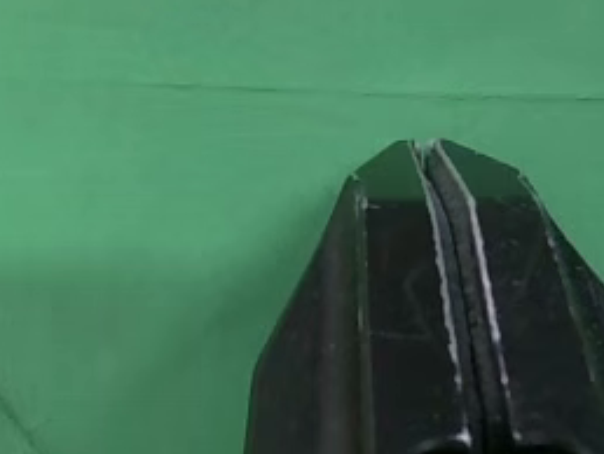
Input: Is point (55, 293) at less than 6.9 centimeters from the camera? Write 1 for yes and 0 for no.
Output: 0
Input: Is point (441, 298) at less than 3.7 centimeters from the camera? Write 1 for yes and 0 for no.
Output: 0
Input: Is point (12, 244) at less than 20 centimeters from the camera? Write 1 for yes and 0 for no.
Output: 1
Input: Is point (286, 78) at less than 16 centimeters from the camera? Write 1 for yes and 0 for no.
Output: 1
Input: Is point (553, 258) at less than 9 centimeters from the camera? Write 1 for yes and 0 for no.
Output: 1
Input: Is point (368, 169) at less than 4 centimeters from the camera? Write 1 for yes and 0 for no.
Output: 0
